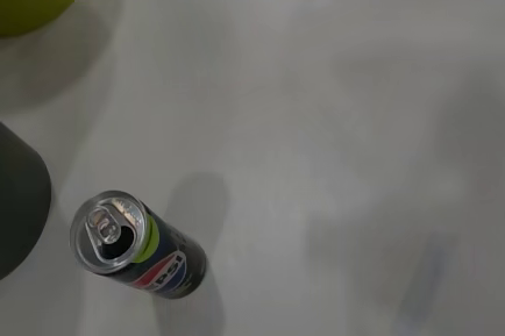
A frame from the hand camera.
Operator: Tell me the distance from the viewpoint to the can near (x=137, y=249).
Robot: 268 millimeters, roughly.
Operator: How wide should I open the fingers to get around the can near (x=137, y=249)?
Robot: roughly 47 millimeters
